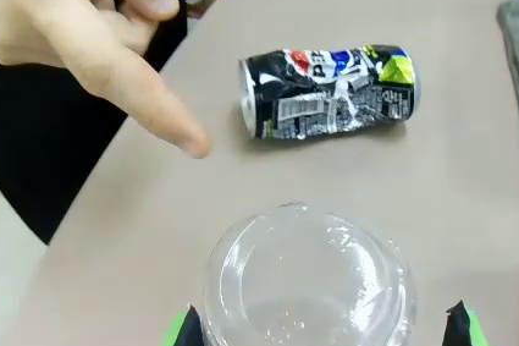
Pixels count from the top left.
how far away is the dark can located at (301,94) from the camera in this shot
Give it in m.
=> 0.260 m
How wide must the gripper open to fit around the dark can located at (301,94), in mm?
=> 54 mm
